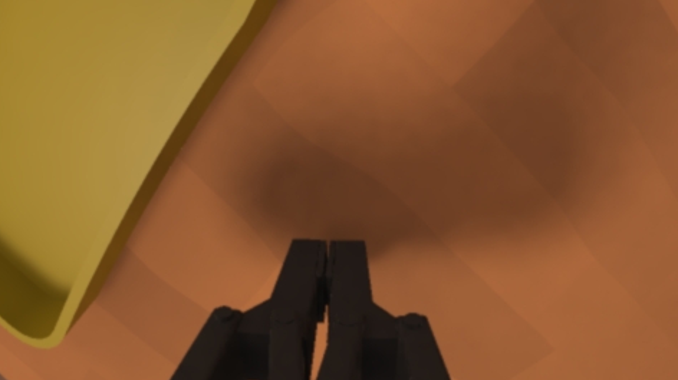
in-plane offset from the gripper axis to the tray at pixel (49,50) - Left: 9.7 centimetres and up: 7.0 centimetres.
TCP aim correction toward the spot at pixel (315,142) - Left: 0.4 centimetres and up: 3.6 centimetres.
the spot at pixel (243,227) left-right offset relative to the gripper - Left: 3.0 centimetres.
